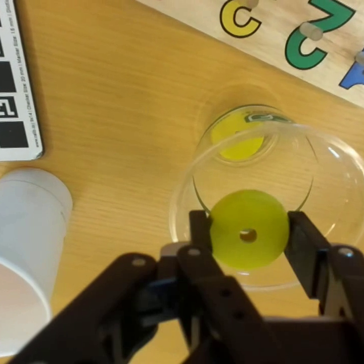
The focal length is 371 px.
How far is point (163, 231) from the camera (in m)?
0.32
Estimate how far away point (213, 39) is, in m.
0.23
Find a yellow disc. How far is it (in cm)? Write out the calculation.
Location: (248, 218)
Endpoints: (247, 189), (251, 269)
Apparent size = sqrt((251 - 247)^2 + (269 - 189)^2) = 80 px
Actual size: about 3.7 cm
Depth = focal length * actual size / apparent size = 371 * 3.7 / 80 = 17.2 cm
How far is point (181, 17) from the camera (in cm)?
21.9
